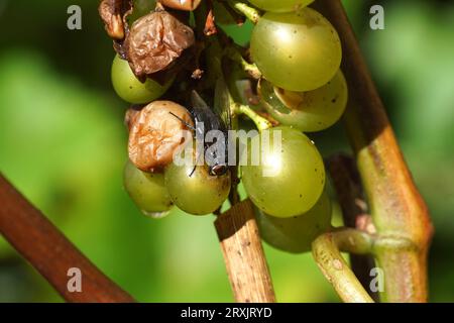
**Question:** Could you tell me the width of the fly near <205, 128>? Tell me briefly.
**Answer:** Around 5 mm, I'd say.

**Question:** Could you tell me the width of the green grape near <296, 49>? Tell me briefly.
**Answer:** Around 13 mm, I'd say.

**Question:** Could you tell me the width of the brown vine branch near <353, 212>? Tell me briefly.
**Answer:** Around 4 mm, I'd say.

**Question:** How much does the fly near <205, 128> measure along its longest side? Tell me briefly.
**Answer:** I'd put the fly near <205, 128> at 12 mm.

